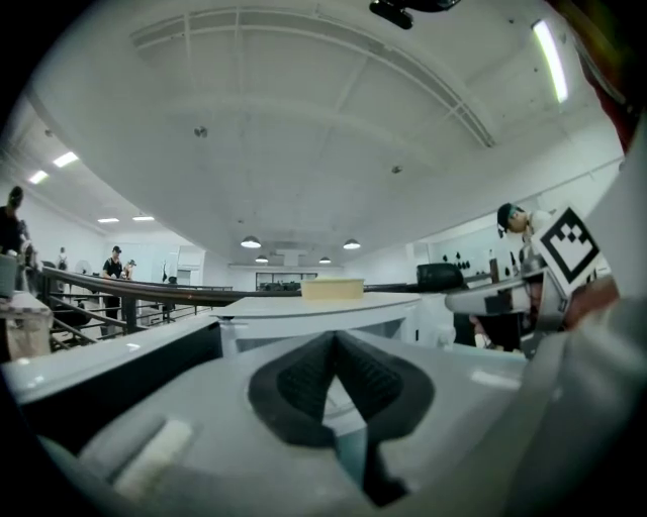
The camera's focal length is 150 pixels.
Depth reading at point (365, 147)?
246 cm
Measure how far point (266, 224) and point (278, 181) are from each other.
203 cm
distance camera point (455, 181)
251 cm
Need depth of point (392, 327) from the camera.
30 cm
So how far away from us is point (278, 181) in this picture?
318 cm
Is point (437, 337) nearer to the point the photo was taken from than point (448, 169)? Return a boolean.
True
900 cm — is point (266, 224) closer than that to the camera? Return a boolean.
True
